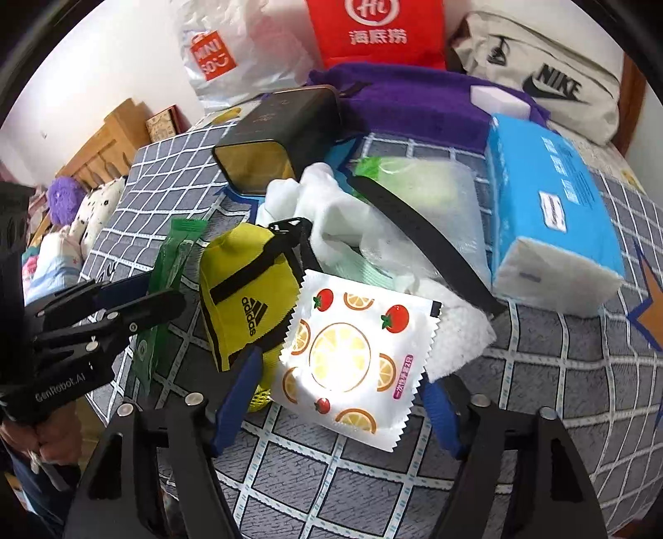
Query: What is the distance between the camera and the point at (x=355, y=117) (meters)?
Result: 0.235
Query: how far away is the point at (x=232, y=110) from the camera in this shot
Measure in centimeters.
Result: 38.1
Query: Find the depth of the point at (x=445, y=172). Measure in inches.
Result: 6.3
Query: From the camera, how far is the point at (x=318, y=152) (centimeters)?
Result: 21.5
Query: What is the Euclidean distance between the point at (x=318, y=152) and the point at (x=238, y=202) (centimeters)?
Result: 9.1
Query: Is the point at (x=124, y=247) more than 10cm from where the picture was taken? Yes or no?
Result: Yes
